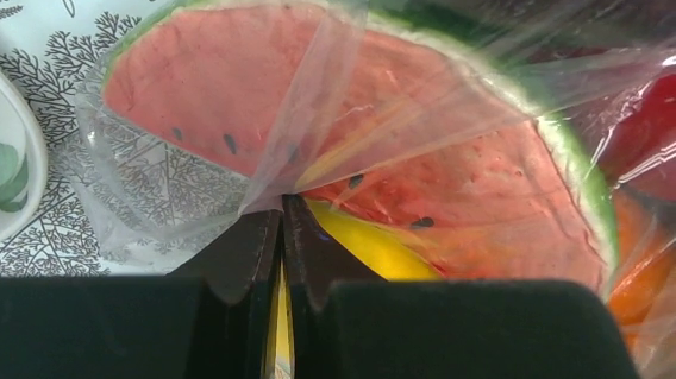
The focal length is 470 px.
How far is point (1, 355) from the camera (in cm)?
3.0
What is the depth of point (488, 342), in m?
0.031
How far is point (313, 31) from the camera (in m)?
0.117
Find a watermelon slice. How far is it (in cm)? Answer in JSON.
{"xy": [505, 203], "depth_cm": 12.2}
